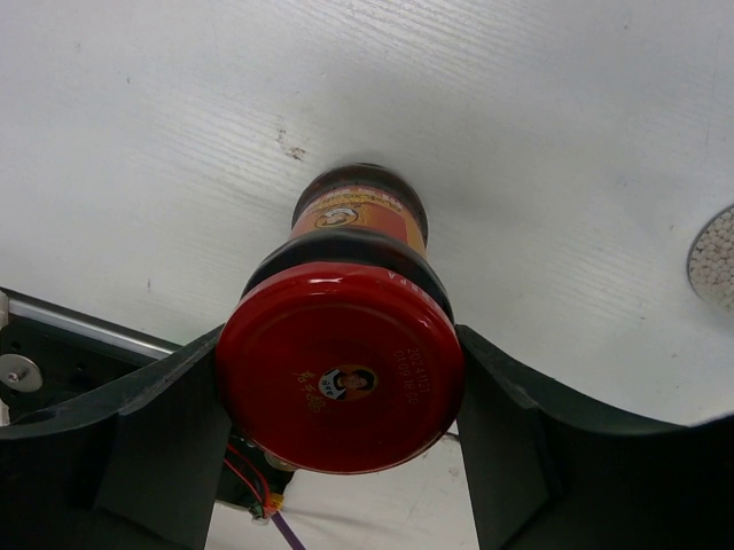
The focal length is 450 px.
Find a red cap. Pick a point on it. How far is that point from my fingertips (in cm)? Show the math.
Where the fingertips would meet: at (345, 333), depth ≈ 14.9 cm
Red cap: at (340, 361), depth ≈ 11.1 cm
Forward = object depth − fingertip depth = 11.1 − 14.9 = -3.8 cm
Right of the fingertips ≈ 0.0 cm
Down from the fingertips ≈ 0.3 cm
Straight-line distance = √(forward² + right² + down²) = √((-3.8)² + 0.0² + 0.3²) = 3.8 cm
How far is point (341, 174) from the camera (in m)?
0.211
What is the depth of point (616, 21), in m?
0.190
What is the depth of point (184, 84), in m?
0.208
